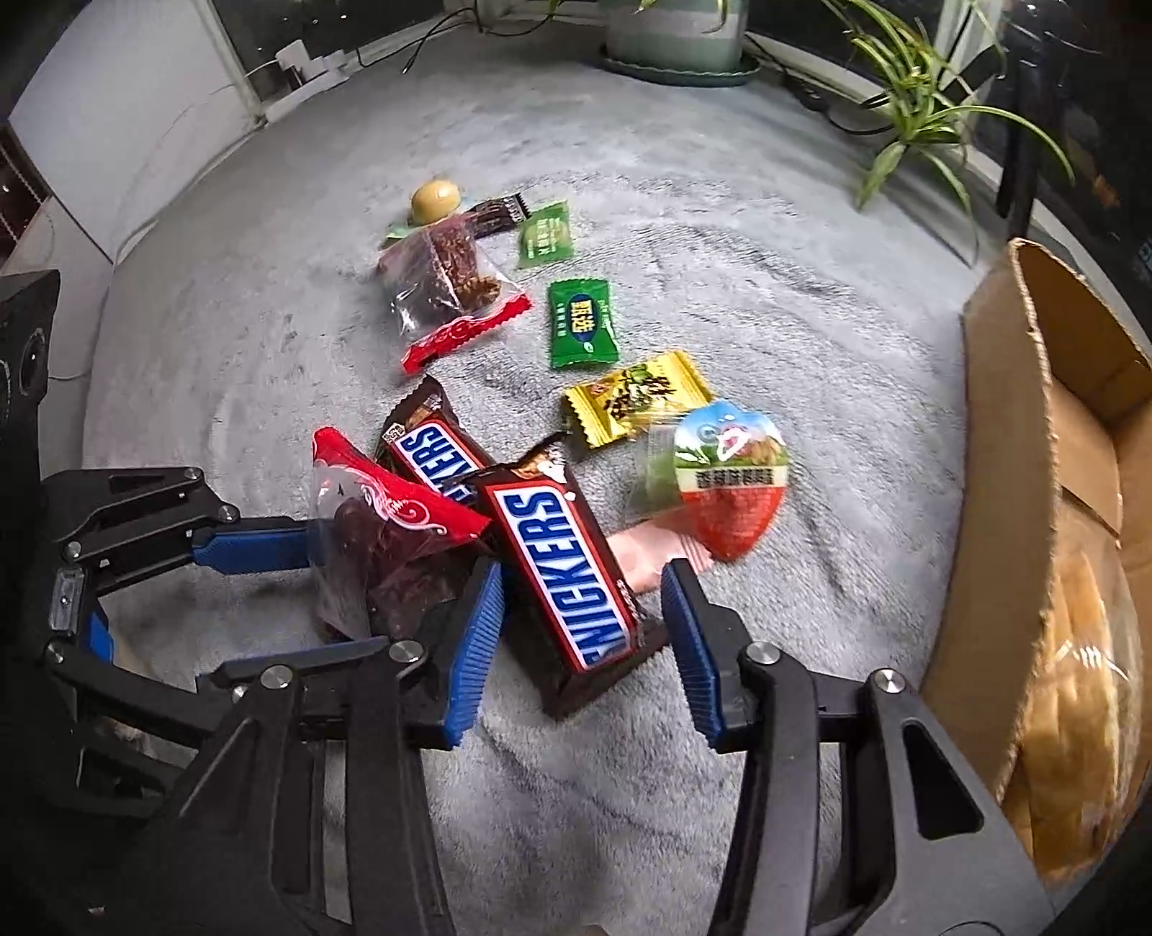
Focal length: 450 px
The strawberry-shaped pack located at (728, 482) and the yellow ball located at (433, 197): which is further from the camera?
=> yellow ball
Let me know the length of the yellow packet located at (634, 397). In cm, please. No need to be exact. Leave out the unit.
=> 5
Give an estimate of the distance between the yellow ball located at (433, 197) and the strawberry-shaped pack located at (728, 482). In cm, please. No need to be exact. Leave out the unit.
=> 21
